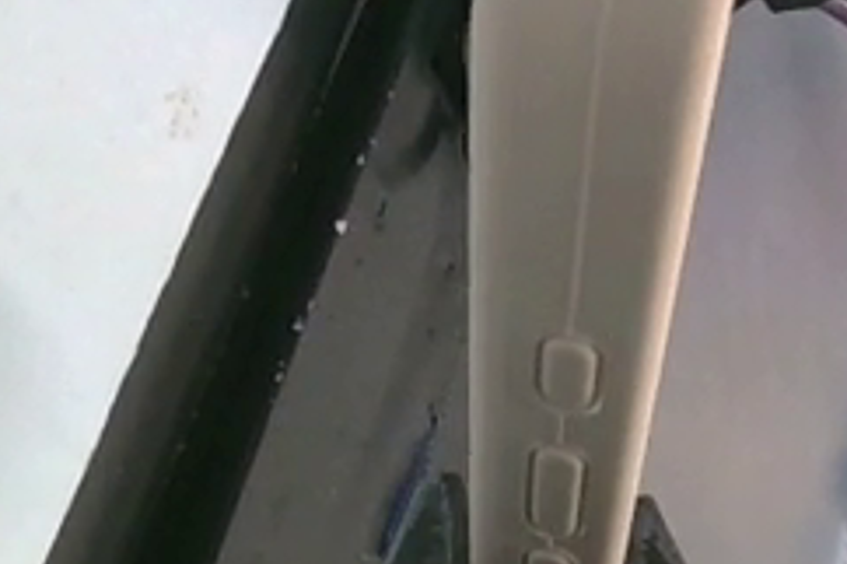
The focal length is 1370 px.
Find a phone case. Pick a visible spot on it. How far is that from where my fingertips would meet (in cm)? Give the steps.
Where the fingertips would meet: pixel (544, 517), depth ~ 14.9 cm
Phone case: pixel (600, 29), depth ~ 6.8 cm
Ahead = object depth - fingertip depth = 6.8 - 14.9 = -8.1 cm
Right of the fingertips ~ 0.4 cm
Down from the fingertips ~ -3.4 cm
Total distance = sqrt(ahead**2 + right**2 + down**2) = sqrt((-8.1)**2 + 0.4**2 + (-3.4)**2) = 8.8 cm
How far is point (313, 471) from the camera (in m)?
0.336
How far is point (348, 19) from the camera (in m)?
0.363
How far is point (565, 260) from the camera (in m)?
0.080
